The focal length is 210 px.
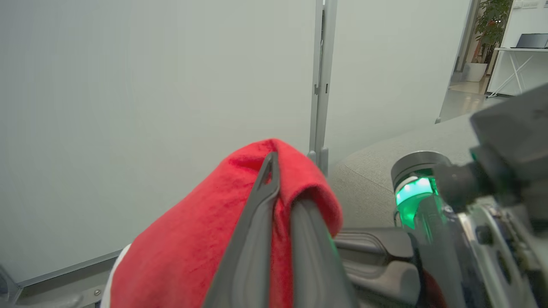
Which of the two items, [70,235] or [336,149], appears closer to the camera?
[70,235]

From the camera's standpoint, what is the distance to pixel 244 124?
701mm

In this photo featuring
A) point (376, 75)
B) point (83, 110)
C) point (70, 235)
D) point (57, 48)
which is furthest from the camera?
point (376, 75)

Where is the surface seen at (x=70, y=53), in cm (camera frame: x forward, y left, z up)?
(43.1, 45.1, 24.3)

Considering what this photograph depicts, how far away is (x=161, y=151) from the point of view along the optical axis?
2.011 feet

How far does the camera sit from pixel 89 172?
54.7 cm

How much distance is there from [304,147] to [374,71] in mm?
435

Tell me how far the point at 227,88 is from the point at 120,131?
1.030 ft

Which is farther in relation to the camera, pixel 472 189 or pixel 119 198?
pixel 119 198

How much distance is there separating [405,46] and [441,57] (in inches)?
12.43

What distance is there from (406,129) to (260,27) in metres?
0.96

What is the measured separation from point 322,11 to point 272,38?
19.9 cm

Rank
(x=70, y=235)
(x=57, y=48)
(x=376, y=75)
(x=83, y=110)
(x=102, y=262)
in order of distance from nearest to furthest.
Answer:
(x=57, y=48), (x=83, y=110), (x=70, y=235), (x=102, y=262), (x=376, y=75)

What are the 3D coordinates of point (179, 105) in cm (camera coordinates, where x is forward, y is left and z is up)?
(58.3, 26.9, 16.3)

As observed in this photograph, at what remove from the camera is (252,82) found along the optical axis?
65.5 centimetres

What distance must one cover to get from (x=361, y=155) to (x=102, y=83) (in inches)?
27.35

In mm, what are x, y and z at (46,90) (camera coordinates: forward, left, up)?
(437, 515, 163)

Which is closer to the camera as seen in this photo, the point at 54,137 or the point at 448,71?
the point at 54,137

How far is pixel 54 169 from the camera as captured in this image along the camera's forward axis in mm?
506

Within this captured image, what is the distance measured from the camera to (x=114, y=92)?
501 mm

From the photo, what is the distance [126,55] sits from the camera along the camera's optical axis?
0.48 m

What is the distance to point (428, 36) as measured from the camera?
91.8 centimetres

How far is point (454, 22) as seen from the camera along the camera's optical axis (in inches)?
37.71
